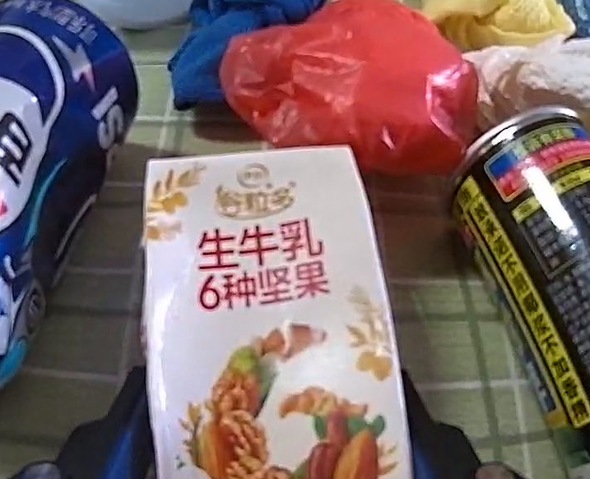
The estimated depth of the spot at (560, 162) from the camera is 0.112 m.
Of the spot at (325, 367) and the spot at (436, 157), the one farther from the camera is the spot at (436, 157).
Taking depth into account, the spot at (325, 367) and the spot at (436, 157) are 0.066 m apart.
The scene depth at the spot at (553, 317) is 0.104 m.
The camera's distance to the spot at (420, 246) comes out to 0.153 m.
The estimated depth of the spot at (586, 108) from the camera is 0.127 m.
